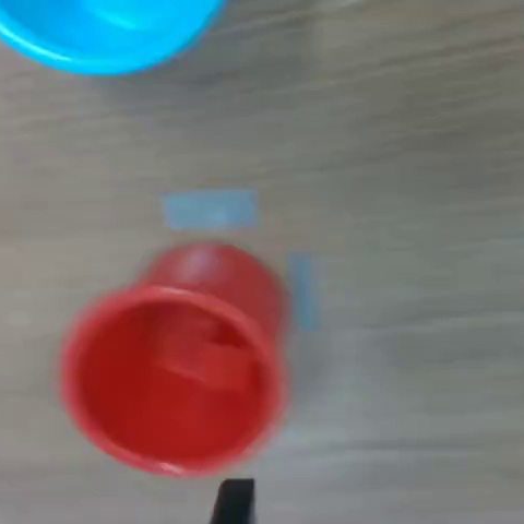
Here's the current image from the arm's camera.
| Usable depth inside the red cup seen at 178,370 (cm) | 6.5 |
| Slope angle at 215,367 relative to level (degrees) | 34 |
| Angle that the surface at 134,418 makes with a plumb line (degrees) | 5 |
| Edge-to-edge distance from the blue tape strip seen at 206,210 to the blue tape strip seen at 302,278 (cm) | 2.3 |
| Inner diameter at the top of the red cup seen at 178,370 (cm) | 8.6 |
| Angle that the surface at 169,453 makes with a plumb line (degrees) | 5 |
